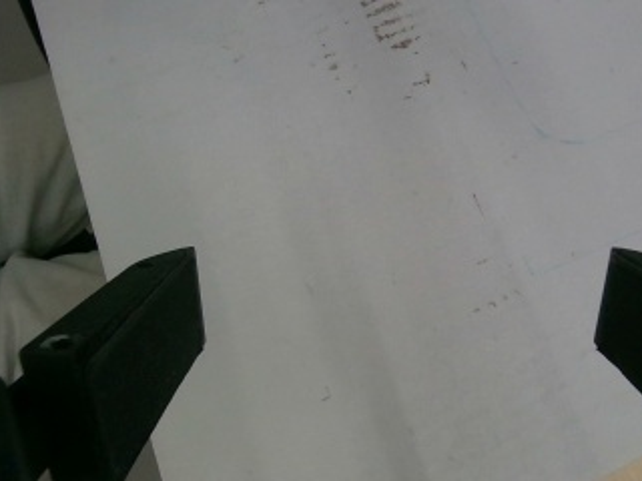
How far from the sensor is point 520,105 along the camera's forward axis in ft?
0.984

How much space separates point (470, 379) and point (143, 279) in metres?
0.225

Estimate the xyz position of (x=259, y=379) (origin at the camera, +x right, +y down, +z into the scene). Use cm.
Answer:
(-3.5, 8.1, 25.8)

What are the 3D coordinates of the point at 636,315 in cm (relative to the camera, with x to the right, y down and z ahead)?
(6.0, 1.4, 7.7)

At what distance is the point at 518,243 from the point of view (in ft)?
0.900

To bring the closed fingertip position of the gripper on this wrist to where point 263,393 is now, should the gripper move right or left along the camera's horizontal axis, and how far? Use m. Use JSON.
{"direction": "left", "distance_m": 0.051}

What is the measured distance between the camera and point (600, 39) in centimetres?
31.3

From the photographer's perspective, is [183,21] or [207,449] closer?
[207,449]

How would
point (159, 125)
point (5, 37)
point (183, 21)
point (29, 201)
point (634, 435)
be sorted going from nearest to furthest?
1. point (634, 435)
2. point (159, 125)
3. point (183, 21)
4. point (29, 201)
5. point (5, 37)

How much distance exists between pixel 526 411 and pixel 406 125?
0.651 ft

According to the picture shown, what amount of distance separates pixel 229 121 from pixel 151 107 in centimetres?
5.4

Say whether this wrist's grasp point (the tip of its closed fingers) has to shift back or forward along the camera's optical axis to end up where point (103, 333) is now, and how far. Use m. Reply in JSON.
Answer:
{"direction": "back", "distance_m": 0.046}

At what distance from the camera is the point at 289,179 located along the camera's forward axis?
28.9 centimetres

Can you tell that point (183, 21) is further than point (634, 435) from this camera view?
Yes

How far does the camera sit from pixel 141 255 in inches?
10.99

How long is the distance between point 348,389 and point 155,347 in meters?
0.196

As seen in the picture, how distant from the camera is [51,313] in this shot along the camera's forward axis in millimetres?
389

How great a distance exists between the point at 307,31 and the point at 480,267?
0.208 m

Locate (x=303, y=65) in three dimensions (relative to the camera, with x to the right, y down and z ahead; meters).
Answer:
(-0.012, -0.125, 0.311)

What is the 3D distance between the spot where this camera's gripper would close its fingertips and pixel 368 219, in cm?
17.1

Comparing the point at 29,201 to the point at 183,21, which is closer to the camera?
the point at 183,21

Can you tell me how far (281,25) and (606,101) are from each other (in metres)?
0.243

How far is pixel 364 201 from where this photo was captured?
0.932 feet

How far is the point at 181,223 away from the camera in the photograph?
283mm

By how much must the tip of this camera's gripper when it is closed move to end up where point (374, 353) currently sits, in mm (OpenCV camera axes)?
(14, 61, 148)

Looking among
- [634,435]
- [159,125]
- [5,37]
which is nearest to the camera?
[634,435]

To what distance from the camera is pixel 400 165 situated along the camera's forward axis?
290 mm
